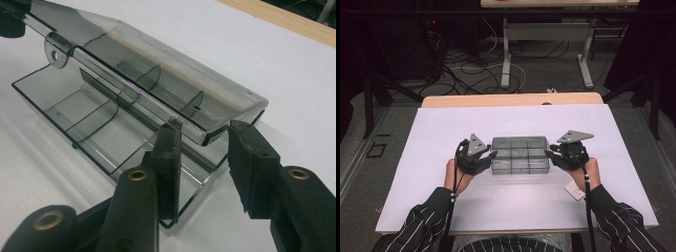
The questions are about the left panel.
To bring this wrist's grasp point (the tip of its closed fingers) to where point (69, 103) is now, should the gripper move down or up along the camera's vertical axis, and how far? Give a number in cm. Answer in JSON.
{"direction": "up", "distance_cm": 3.0}

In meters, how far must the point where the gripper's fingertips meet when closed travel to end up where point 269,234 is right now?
0.113

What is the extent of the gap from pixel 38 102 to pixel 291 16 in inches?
16.44

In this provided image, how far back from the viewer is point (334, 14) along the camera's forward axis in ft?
4.715

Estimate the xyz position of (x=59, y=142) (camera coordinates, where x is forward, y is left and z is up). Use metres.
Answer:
(0.224, 0.102, -0.015)

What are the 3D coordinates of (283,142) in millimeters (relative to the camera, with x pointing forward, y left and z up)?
(216, -114, -16)

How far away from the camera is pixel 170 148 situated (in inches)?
3.16

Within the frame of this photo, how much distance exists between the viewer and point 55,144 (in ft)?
0.731

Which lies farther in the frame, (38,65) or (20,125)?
(38,65)

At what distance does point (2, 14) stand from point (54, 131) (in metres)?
0.107

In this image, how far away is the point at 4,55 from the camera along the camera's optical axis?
301 mm

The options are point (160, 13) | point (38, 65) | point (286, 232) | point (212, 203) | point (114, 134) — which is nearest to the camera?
point (286, 232)

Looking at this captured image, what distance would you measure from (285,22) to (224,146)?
0.297m

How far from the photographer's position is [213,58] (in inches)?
11.50

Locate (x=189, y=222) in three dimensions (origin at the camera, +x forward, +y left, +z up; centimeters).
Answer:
(17.7, -1.7, -7.6)

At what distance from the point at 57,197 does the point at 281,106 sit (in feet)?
0.771

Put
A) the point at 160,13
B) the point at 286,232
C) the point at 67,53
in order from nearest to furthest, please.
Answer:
1. the point at 286,232
2. the point at 67,53
3. the point at 160,13

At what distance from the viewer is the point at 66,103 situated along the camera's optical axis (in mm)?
251

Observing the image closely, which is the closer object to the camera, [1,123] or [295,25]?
[1,123]

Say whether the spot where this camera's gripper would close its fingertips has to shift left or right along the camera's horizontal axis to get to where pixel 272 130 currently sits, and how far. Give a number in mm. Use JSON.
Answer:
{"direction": "right", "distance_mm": 89}

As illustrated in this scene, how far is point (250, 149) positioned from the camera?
0.075m

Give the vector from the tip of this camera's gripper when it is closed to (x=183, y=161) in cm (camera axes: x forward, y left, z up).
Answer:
(9.5, 0.3, -2.6)

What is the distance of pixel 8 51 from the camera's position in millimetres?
305

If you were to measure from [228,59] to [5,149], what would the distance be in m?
0.261

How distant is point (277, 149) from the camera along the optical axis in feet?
0.693

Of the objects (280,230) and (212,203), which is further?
(212,203)

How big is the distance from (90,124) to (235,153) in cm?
18.0
